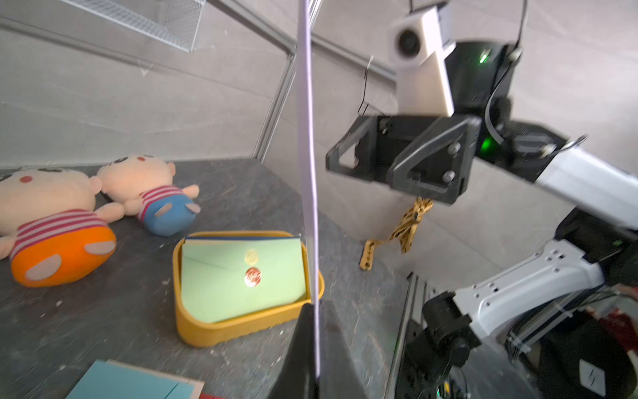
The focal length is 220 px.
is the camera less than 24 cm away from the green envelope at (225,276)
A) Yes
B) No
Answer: B)
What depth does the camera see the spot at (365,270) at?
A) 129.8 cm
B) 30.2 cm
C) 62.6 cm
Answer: C)
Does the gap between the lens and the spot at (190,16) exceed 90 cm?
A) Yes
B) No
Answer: B)
